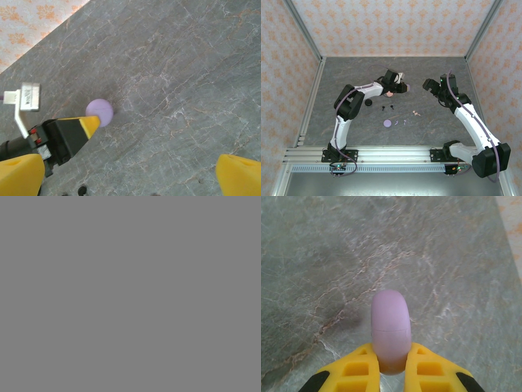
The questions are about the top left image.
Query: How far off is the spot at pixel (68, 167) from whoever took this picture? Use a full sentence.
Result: The spot at pixel (68, 167) lies at roughly 37 cm from the camera.
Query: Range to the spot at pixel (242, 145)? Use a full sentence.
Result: The estimated depth of the spot at pixel (242, 145) from the camera is 23 cm.
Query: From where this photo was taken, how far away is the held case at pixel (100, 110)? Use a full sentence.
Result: As far as I can tell, the held case at pixel (100, 110) is 30 cm from the camera.
